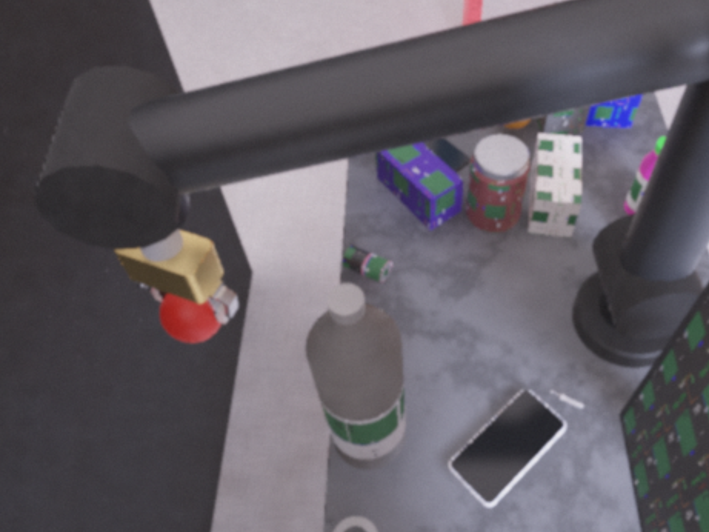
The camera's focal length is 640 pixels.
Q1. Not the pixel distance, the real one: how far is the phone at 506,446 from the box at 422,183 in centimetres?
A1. 37.5 centimetres

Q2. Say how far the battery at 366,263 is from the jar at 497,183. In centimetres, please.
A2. 20.8 centimetres

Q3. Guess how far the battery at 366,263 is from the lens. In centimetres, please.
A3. 88.4 centimetres

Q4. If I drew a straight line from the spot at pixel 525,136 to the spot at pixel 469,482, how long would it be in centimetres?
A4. 57.8 centimetres

